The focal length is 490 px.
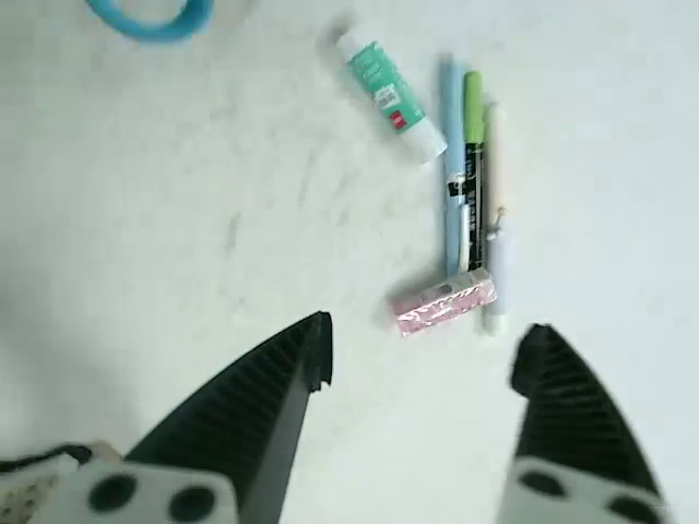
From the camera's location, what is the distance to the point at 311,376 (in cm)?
12.6

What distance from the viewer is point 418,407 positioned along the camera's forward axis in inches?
11.98

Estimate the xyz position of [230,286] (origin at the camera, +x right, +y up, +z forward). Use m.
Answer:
(-0.071, -0.013, 0.270)

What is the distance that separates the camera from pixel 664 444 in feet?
1.162

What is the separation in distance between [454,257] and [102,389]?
20.8 centimetres

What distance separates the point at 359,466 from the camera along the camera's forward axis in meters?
0.299

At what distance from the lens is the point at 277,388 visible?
10.5 centimetres

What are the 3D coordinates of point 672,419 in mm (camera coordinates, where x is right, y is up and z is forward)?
(224, -113, 354)

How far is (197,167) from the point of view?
0.262m

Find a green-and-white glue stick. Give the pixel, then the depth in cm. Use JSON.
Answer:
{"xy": [390, 98], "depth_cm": 26.7}

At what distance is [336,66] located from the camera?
10.92 inches

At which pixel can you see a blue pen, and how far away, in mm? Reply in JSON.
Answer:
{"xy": [450, 164], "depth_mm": 289}

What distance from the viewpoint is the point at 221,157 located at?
10.41 inches

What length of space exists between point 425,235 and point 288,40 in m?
0.133

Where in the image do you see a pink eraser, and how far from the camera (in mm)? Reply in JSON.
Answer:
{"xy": [445, 302], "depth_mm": 294}

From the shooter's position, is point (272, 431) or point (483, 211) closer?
point (272, 431)

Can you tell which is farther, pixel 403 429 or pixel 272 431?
pixel 403 429

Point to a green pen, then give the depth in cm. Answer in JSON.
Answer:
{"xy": [472, 153], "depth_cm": 29.1}

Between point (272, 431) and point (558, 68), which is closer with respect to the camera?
point (272, 431)

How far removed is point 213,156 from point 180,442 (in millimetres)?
202

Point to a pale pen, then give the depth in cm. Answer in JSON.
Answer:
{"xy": [494, 218], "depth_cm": 30.4}

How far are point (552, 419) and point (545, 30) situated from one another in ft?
0.952
